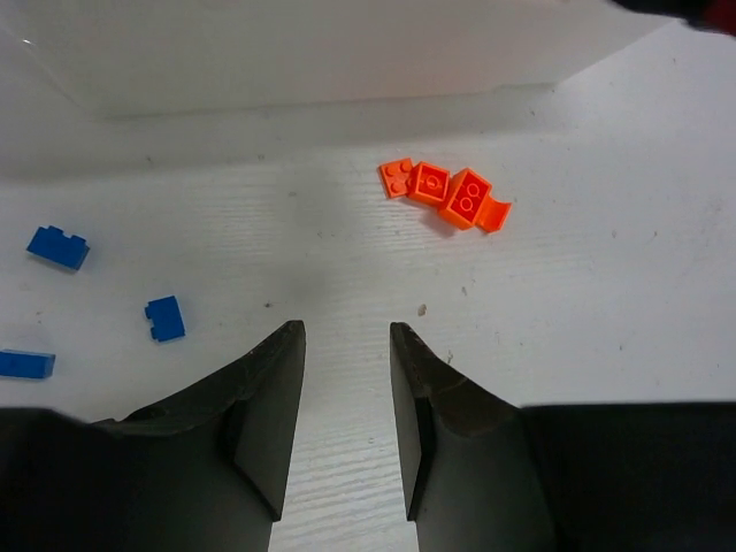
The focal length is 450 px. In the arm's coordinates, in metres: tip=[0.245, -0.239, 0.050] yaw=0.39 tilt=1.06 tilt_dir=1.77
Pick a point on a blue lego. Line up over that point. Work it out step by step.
Blue lego: at (50, 244)
Where the gripper would land: (321, 334)
Error right in the picture ≈ -0.100 m
Error up in the picture ≈ 0.030 m
Picture right, in the arm's axes = (cos(yaw), sin(yaw)) = (cos(0.39), sin(0.39)) = (0.925, 0.380)
Picture up, in the arm's axes = (-sin(yaw), cos(yaw)) = (-0.380, 0.925)
Move = error right × picture right + error up × picture up = -0.100 × (0.925, 0.380) + 0.030 × (-0.380, 0.925) = (-0.104, -0.010) m
New position = tip + move = (0.245, -0.239) + (-0.104, -0.010) = (0.141, -0.249) m
Distance to move = √((-0.104)² + (-0.010)²) = 0.104 m
Lined up to begin with (within 0.02 m)? 0.104 ≥ 0.02, so no
